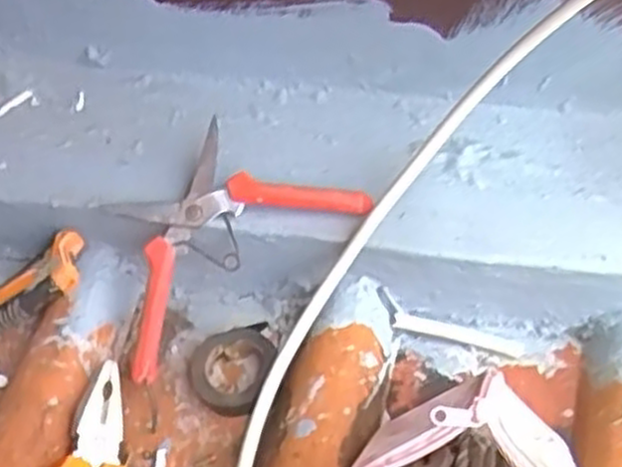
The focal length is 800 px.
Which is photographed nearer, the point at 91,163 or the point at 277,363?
the point at 277,363

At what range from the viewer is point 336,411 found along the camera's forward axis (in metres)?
0.483

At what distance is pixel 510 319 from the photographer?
0.543 m

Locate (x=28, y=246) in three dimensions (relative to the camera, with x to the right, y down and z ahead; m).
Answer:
(-0.216, 0.010, 0.601)

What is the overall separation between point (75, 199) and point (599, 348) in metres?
0.358

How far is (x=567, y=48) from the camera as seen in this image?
1.706 ft

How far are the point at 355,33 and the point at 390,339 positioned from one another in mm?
207

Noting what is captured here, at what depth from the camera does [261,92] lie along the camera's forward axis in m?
0.583

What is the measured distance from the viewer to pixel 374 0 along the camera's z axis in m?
0.522

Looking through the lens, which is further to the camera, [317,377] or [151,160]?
[151,160]

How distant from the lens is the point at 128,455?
509 millimetres

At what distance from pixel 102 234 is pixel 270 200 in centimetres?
12.8

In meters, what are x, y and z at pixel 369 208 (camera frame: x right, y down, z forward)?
(0.037, -0.016, 0.512)

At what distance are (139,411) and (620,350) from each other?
1.013ft

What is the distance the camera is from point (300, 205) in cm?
51.8

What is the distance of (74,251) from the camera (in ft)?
1.842

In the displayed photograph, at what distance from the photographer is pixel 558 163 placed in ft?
1.746

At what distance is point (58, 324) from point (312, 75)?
24.7cm

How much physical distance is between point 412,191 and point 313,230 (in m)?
0.070

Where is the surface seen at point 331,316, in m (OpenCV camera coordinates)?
(0.014, 0.054, 0.525)

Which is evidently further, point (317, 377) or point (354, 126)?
point (354, 126)
